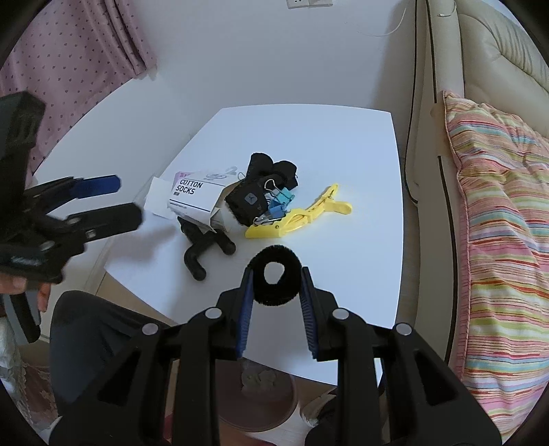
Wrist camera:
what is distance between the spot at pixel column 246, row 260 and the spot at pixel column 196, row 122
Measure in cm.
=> About 124.5 centimeters.
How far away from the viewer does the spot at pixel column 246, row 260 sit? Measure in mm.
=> That's 192 millimeters.
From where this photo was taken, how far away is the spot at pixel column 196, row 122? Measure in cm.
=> 114.7 centimeters.
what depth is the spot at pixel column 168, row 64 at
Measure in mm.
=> The depth is 808 millimeters.
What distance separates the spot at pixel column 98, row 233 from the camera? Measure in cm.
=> Roughly 9.1 centimeters.
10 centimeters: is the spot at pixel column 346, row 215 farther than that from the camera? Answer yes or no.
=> yes
